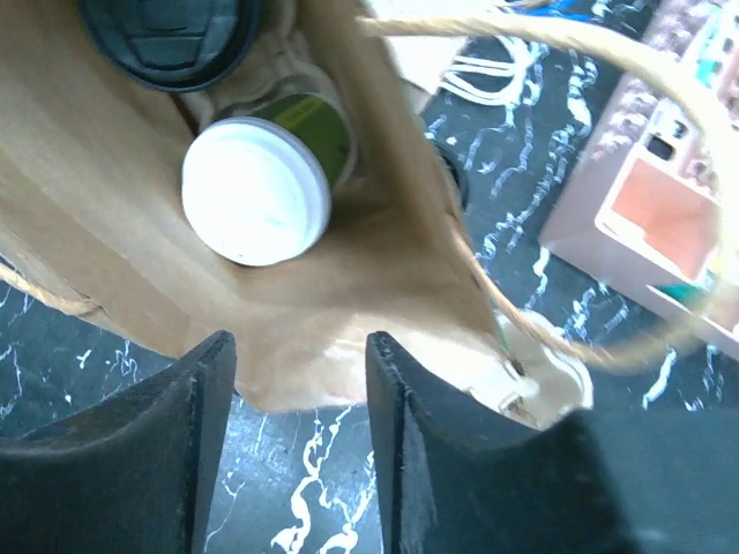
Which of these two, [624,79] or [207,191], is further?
[624,79]

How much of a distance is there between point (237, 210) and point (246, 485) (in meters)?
0.246

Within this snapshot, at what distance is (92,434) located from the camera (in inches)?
2.71

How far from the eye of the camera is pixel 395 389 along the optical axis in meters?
0.099

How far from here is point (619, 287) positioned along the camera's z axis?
0.452 m

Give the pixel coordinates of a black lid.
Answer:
[166,32]

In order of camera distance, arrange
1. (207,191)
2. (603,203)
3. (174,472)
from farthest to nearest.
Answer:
(603,203), (207,191), (174,472)

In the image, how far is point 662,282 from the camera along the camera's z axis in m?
0.399

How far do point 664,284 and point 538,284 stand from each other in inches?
3.63

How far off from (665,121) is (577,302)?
182mm

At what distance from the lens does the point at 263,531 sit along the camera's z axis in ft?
1.316

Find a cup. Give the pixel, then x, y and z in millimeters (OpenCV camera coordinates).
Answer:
(255, 191), at (-63, -47, 270)

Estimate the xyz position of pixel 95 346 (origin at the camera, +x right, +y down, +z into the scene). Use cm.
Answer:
(-22.6, 5.8, 39.2)

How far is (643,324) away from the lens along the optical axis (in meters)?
0.463

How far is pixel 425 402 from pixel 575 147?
43.6 cm

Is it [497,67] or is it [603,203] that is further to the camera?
[497,67]

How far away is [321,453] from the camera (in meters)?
0.413

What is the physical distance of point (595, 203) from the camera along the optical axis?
38.5 cm

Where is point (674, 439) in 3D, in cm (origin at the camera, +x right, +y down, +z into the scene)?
(2.0, 1.1, 3.5)
